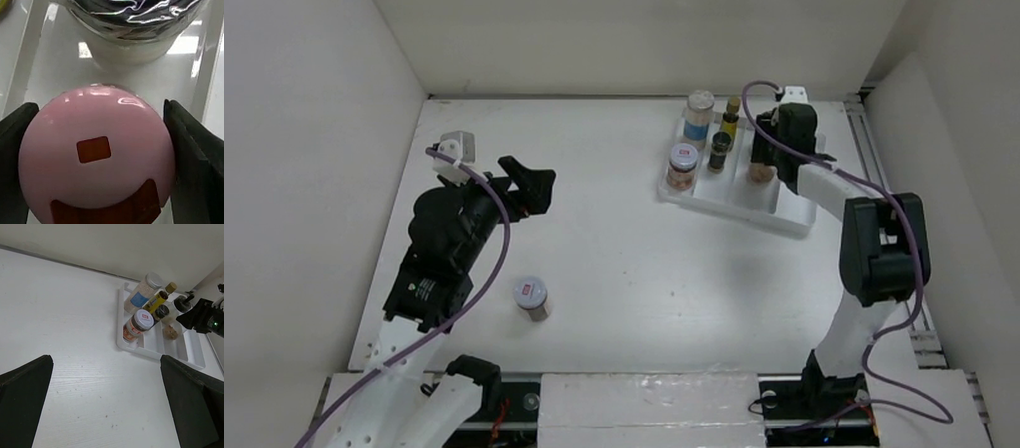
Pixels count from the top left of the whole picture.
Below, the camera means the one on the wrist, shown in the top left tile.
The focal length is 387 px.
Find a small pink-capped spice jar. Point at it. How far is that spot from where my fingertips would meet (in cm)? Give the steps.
Where the fingertips would meet: pixel (102, 110), depth ≈ 14.9 cm
Small pink-capped spice jar: pixel (97, 155), depth ≈ 11.1 cm
Forward = object depth − fingertip depth = 11.1 − 14.9 = -3.8 cm
Right of the fingertips ≈ 0.0 cm
Down from the fingertips ≈ 0.8 cm
Distance = √(forward² + right² + down²) = √((-3.8)² + 0.0² + 0.8²) = 3.9 cm
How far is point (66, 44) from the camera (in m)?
0.234
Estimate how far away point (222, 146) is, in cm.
9.7
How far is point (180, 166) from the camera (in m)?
0.107
